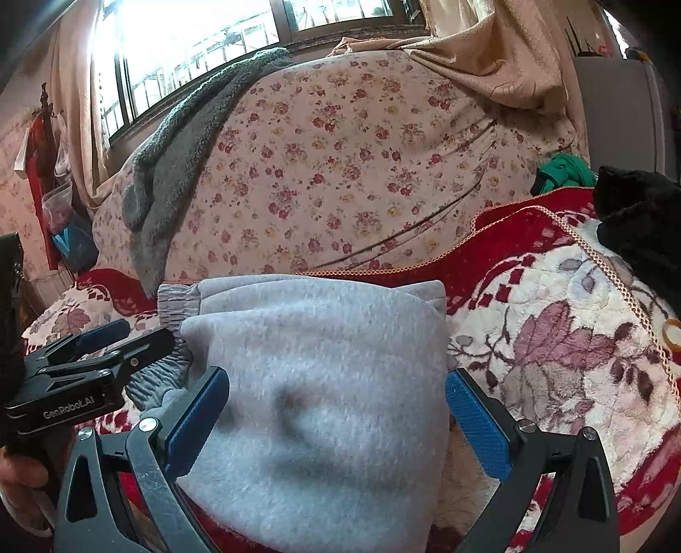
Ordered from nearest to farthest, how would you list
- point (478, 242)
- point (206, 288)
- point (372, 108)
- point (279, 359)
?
point (279, 359) → point (206, 288) → point (478, 242) → point (372, 108)

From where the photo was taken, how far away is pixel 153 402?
156 millimetres

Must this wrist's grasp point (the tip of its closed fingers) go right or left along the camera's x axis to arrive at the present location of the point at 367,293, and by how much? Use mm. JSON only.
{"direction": "right", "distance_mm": 22}

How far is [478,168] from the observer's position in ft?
1.415

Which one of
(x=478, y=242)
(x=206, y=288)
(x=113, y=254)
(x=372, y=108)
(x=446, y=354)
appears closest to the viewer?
(x=446, y=354)

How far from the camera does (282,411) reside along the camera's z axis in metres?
0.141

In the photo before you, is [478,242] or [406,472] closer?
[406,472]

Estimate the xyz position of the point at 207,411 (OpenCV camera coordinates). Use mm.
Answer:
(-50, 46, 85)

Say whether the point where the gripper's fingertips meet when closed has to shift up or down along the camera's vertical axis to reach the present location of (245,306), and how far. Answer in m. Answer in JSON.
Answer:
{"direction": "up", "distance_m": 0.026}

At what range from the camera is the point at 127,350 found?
0.365 ft

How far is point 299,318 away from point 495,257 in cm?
33.7

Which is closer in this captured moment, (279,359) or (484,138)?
(279,359)

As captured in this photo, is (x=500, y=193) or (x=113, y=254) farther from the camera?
(x=113, y=254)

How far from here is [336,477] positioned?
0.116 m

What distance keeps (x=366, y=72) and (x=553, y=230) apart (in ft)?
1.636

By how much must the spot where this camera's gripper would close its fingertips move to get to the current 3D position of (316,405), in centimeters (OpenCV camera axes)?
(-1.3, 2.8, 1.2)

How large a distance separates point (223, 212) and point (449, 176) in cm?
51.5

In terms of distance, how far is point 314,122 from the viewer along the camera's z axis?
48.6cm

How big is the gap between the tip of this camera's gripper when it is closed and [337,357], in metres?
0.030

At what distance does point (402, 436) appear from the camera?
12.9 cm

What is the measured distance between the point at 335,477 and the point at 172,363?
17.4 cm

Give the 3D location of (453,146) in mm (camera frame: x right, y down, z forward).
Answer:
(251, -316, 459)

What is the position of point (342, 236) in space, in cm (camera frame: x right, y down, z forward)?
(1.1, -11.2, 50.6)

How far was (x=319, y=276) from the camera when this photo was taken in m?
0.527

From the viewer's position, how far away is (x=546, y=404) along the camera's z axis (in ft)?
0.581

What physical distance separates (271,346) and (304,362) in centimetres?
2.6

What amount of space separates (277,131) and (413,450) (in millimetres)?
623
